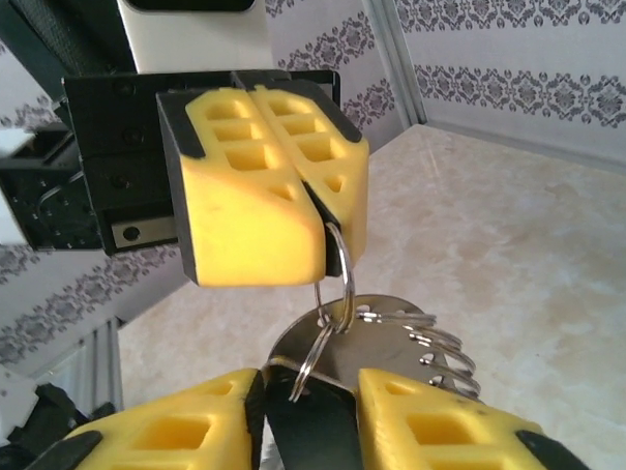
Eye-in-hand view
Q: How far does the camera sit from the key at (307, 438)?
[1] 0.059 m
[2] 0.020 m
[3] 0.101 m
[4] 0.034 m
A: [3] 0.101 m
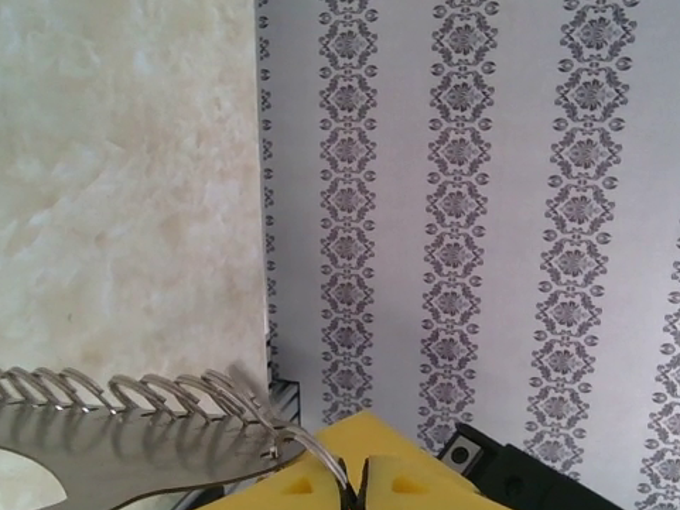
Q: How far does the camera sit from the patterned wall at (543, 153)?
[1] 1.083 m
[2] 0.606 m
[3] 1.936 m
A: [2] 0.606 m
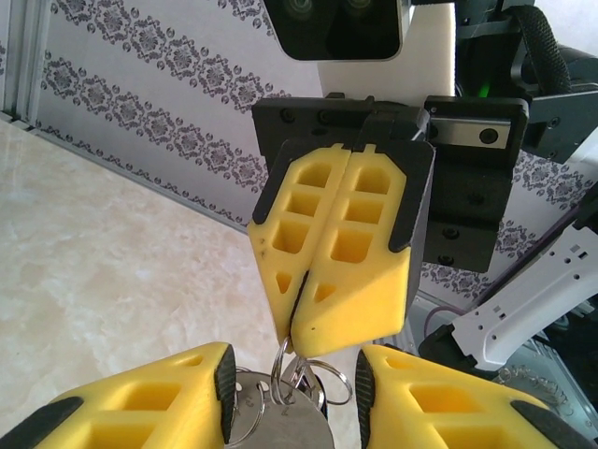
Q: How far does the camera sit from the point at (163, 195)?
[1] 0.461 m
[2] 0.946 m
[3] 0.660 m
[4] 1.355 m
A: [3] 0.660 m
